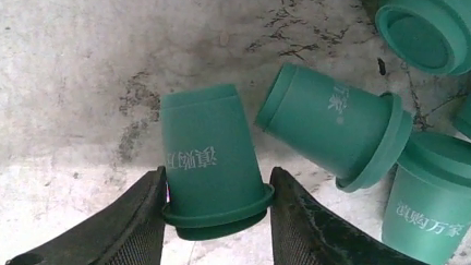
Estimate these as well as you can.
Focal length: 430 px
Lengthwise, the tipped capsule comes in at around 4 centimetres.
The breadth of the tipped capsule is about 3 centimetres.
